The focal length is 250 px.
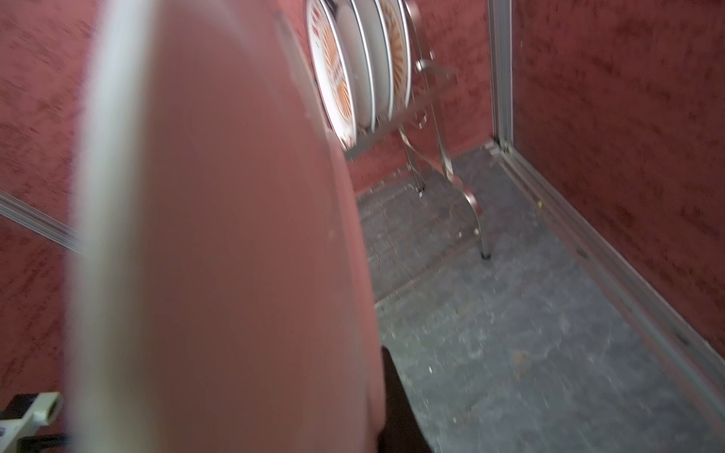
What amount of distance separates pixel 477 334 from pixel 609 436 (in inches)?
6.39

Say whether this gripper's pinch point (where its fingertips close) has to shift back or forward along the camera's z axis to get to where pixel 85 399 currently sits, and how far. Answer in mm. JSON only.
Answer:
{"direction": "back", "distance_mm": 42}

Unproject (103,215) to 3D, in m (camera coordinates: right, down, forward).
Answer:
(-0.051, -0.001, 0.051)

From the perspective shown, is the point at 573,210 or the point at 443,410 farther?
the point at 573,210

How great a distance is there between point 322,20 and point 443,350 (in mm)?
471

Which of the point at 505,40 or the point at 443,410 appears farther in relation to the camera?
the point at 505,40

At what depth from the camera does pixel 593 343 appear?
341mm

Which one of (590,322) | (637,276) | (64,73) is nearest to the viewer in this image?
(590,322)

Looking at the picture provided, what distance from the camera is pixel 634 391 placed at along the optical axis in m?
0.30

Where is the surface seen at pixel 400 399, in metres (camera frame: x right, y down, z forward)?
(0.012, 0.046, 0.070)

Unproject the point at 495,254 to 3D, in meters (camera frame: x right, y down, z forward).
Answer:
(0.254, 0.056, 0.469)

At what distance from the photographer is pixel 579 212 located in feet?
1.61

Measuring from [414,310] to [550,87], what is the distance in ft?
1.45

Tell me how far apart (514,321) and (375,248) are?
295 mm

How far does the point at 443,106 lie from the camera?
61.0cm

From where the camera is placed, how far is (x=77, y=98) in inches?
20.03

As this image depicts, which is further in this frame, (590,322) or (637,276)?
(637,276)

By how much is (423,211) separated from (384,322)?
25.6cm

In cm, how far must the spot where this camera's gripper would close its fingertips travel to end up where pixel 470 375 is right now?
36.5

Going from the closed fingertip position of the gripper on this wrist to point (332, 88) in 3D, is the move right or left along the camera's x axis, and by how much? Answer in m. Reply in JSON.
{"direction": "left", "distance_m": 0.036}

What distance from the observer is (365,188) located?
2.419ft

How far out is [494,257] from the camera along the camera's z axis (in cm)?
46.6

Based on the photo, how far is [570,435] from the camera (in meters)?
0.30

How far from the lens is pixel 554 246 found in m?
0.43

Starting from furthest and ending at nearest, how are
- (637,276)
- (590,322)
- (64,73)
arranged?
(64,73), (637,276), (590,322)

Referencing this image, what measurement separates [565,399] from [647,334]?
0.13 meters

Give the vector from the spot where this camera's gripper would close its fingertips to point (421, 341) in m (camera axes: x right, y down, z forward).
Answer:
(0.108, 0.138, 0.337)
